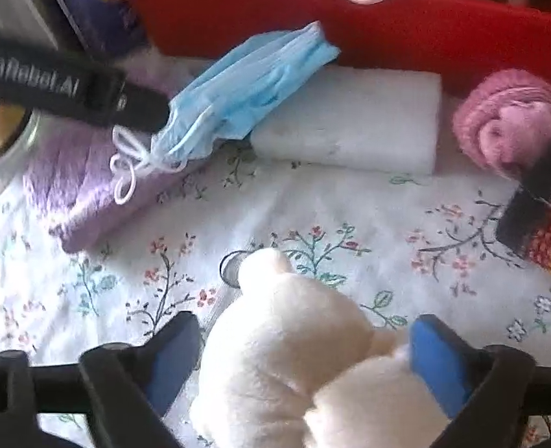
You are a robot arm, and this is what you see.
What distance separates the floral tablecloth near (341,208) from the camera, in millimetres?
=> Looks like 248mm.
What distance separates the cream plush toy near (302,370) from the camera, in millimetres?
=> Looks like 130mm.
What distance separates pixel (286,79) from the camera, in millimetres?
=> Looks like 246mm.
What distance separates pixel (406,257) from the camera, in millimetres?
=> Looks like 227mm.
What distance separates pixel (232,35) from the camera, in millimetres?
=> Looks like 298mm.
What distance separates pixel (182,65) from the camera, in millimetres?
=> Looks like 336mm.
